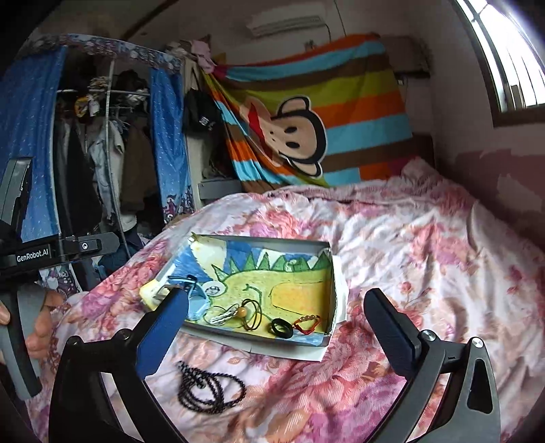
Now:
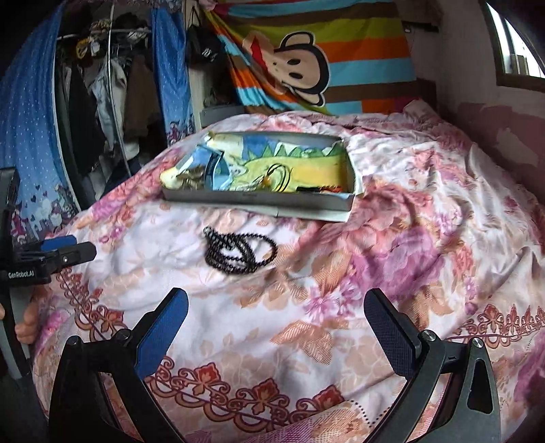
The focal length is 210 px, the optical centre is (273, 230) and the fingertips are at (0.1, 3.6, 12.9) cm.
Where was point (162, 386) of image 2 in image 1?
out of view
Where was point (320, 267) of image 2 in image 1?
[275, 428]
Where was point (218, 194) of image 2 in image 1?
[193, 325]
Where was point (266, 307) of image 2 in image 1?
out of view
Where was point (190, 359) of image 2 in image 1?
out of view
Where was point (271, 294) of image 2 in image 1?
out of view
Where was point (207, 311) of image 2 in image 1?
out of view
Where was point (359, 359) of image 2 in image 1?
out of view
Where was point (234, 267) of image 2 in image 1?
[203, 409]
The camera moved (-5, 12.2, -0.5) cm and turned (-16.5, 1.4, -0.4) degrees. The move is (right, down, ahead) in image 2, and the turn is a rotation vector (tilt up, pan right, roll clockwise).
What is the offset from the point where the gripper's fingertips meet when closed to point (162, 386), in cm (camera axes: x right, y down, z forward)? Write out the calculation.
Same point in image 1: out of view, so can't triangulate
Depth ≈ 11.5 cm
Right of the camera ≈ -9.0 cm
Down from the camera ≈ 12.6 cm
From the fingertips = (right, down, depth) − fingertips = (-9.0, 12.6, 11.5) − (0.1, 3.6, 12.9) = (-9.1, 9.0, -1.4) cm
Would the fingertips close on that exact spot? no
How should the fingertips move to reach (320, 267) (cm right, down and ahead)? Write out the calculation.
Same point in image 1: (275, 428)
Lens distortion: too large to triangulate
Depth ≈ 20.5 cm
Right of the camera = (x − centre x) × depth ÷ focal length = (320 − 273) × 20.5 ÷ 210 = 4.6 cm
Down from the camera = (y − centre y) × depth ÷ focal length = (267 − 230) × 20.5 ÷ 210 = 3.6 cm
From the fingertips = (right, down, depth) − fingertips = (4.6, 3.6, 20.5) − (0.1, 3.6, 12.9) = (4.5, 0.0, 7.6) cm
Would the fingertips close on that exact spot? no
